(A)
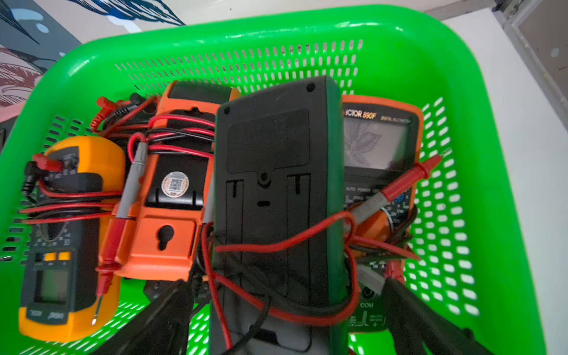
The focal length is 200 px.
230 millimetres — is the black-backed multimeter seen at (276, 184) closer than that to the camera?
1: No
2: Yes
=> 2: Yes
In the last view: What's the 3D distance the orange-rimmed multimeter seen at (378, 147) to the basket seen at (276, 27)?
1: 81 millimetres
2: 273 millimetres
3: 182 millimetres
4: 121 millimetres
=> 4: 121 millimetres
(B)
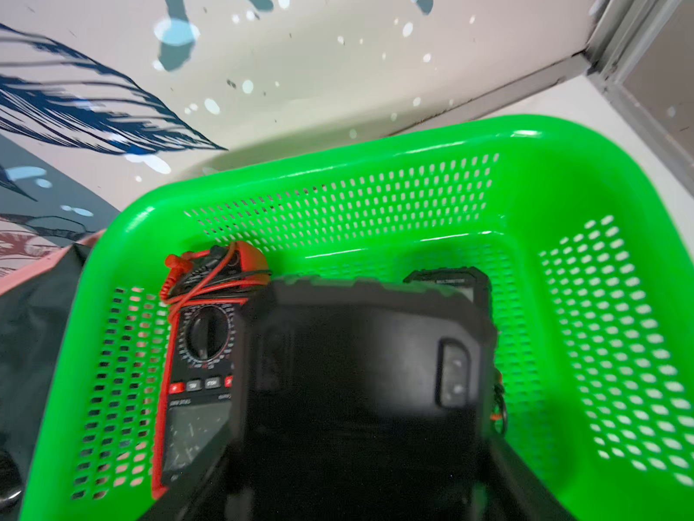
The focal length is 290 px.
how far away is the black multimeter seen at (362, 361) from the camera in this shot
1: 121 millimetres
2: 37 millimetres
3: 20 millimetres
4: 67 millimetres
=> 4: 67 millimetres
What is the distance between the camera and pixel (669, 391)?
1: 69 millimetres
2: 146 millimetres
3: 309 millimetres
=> 2: 146 millimetres
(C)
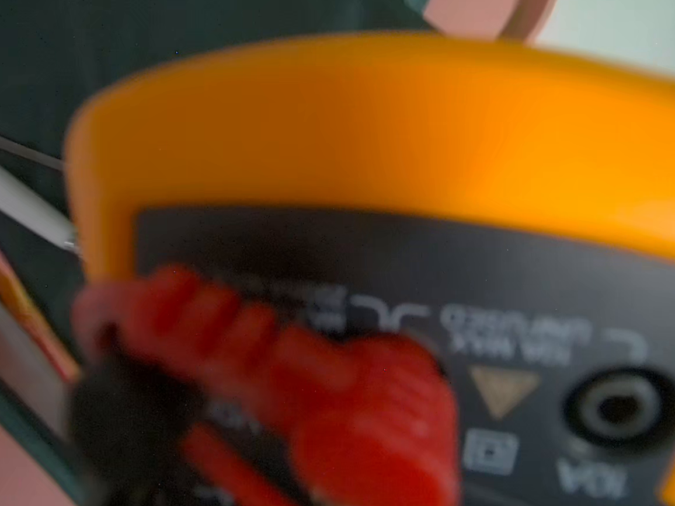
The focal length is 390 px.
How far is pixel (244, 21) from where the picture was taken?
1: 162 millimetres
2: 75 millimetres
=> 1: 162 millimetres
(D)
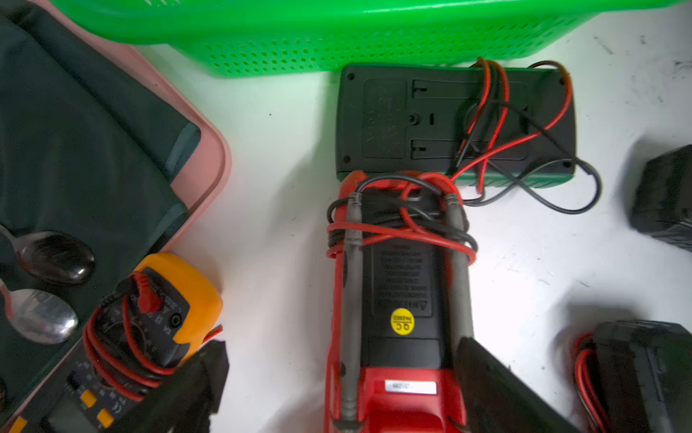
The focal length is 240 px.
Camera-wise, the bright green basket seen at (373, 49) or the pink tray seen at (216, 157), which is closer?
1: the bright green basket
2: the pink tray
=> 1: the bright green basket
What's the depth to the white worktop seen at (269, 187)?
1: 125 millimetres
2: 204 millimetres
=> 2: 204 millimetres
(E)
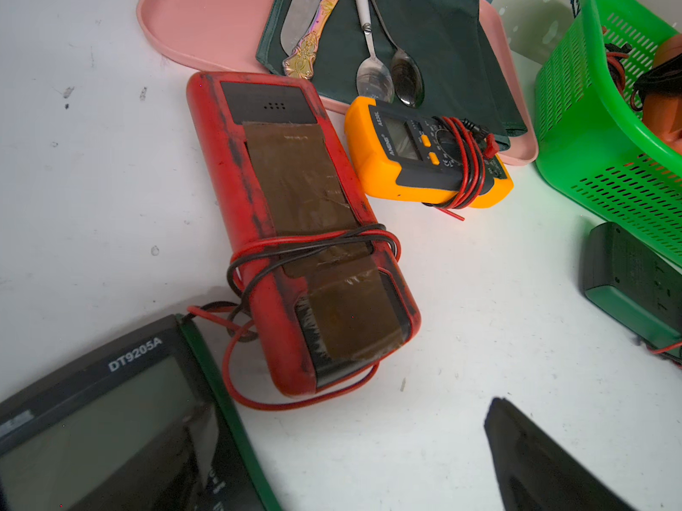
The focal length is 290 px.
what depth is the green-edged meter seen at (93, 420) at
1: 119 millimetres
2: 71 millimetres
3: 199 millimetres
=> 1: 119 millimetres
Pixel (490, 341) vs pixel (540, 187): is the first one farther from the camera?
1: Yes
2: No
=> 2: No
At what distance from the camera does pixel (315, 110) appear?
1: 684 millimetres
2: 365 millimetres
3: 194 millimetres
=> 3: 194 millimetres
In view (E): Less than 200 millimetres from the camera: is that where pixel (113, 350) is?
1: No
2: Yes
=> 2: Yes
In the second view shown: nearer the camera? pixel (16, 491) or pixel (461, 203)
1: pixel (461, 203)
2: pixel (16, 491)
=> 1: pixel (461, 203)
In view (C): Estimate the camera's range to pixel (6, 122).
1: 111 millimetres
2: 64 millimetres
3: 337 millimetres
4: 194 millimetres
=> 4: 194 millimetres
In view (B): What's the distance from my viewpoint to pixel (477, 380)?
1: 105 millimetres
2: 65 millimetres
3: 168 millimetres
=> 2: 65 millimetres
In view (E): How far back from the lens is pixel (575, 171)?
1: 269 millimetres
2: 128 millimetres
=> 1: 269 millimetres
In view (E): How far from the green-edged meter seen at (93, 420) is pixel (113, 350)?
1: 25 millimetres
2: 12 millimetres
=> 1: 25 millimetres
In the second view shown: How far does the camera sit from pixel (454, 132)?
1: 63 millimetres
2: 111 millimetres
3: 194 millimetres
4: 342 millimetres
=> 3: 194 millimetres
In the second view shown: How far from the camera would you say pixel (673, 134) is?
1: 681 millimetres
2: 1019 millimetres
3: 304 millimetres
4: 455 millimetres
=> 3: 304 millimetres
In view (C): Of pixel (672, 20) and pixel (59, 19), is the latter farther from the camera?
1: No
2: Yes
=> 2: Yes
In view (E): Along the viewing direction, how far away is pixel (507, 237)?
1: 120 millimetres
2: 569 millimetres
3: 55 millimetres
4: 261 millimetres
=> 4: 261 millimetres
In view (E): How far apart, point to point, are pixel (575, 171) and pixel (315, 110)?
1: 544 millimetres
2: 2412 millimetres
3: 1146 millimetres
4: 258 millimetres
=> 4: 258 millimetres
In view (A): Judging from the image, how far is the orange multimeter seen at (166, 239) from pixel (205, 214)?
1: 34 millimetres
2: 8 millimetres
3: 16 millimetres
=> 1: 34 millimetres
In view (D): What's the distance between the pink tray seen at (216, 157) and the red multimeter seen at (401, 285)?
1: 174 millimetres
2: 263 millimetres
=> 1: 174 millimetres
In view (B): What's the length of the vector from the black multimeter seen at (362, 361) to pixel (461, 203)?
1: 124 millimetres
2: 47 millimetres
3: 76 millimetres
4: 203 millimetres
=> 4: 203 millimetres
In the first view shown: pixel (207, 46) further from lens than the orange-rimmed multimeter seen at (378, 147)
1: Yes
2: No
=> 1: Yes
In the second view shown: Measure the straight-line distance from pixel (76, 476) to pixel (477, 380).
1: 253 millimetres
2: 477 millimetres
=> 1: 253 millimetres
